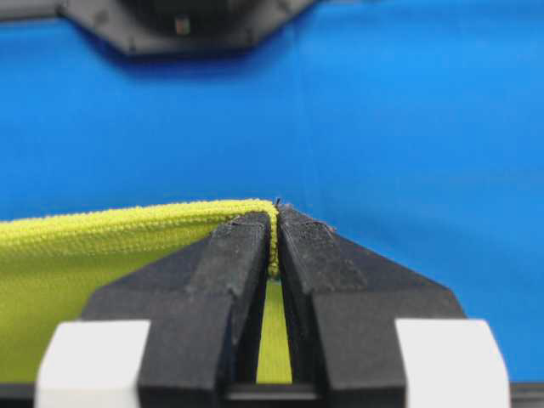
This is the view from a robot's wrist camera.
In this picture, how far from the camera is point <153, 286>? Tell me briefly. 8.5 cm from the camera.
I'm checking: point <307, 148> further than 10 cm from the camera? Yes
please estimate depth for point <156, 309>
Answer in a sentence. It's about 7.8 cm away.
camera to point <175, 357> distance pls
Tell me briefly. Maybe 6.9 cm.
